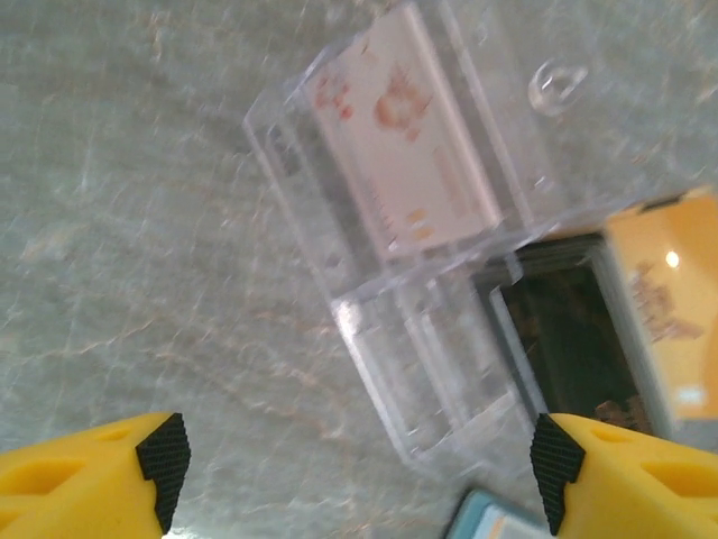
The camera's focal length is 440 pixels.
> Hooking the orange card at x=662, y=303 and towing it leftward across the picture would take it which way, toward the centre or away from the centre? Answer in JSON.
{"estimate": "toward the centre"}
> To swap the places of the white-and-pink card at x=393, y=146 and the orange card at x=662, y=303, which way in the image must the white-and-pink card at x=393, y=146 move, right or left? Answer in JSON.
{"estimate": "right"}
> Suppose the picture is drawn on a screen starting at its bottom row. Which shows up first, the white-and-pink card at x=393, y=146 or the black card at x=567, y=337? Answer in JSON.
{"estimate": "the black card"}
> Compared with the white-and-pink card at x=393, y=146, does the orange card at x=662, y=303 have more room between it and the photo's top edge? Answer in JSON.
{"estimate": "yes"}
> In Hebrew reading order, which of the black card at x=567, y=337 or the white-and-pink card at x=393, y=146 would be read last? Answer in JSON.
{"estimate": "the white-and-pink card"}
